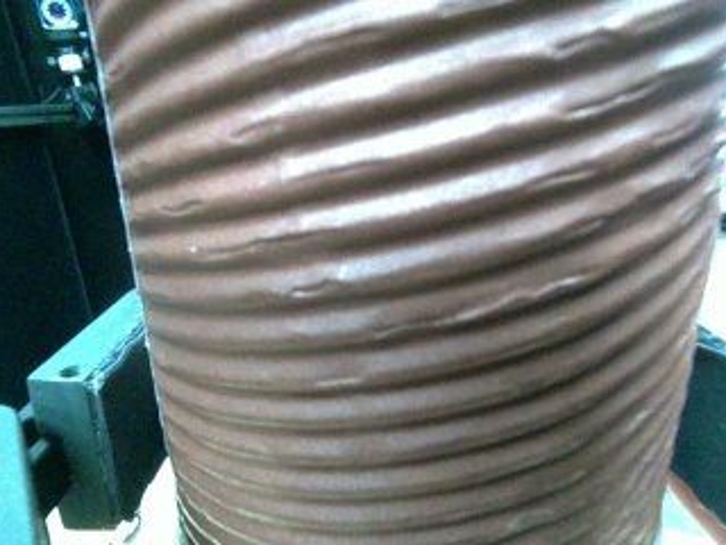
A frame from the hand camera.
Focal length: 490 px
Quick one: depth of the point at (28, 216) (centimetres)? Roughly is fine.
About 106 cm
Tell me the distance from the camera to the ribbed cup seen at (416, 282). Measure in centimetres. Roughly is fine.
About 5 cm
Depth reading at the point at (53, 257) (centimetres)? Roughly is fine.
About 112 cm
